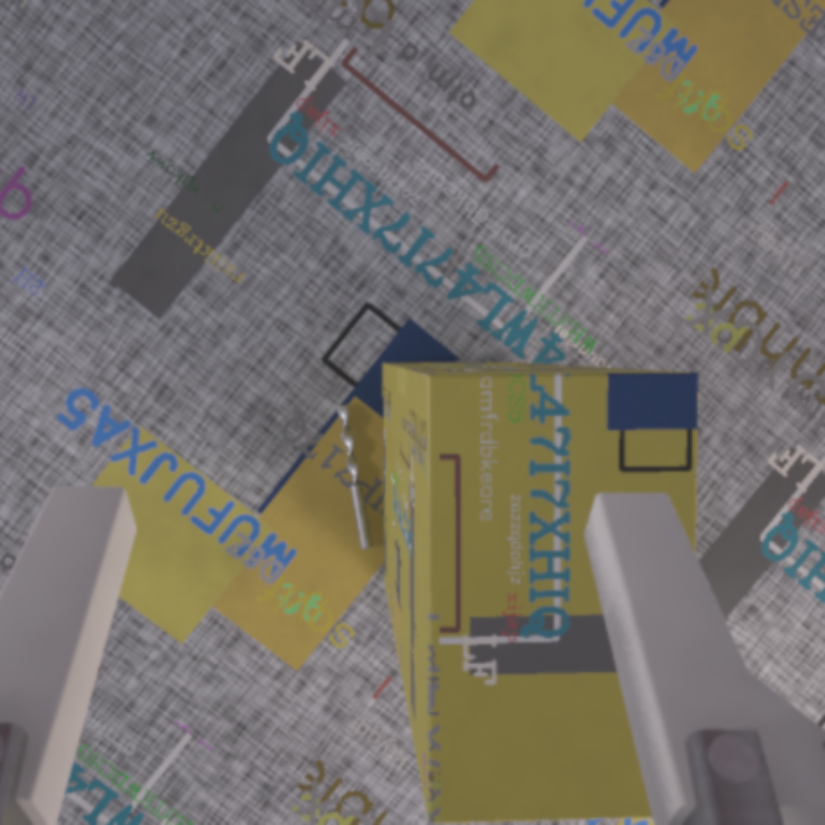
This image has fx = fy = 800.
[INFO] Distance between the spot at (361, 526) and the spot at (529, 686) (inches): 9.2 inches
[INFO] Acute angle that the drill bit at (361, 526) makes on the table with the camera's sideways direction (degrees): 80 degrees
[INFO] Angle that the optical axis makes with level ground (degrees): 83 degrees
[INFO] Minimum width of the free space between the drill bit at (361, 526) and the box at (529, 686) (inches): 0.3 inches
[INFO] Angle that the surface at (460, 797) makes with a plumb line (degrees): 90 degrees
